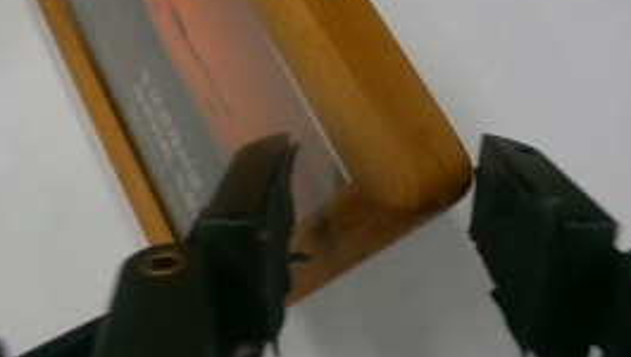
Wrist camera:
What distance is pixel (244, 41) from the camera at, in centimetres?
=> 9.8 cm
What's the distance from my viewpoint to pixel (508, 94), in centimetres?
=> 23.7 cm
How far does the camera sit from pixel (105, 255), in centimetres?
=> 19.1 cm
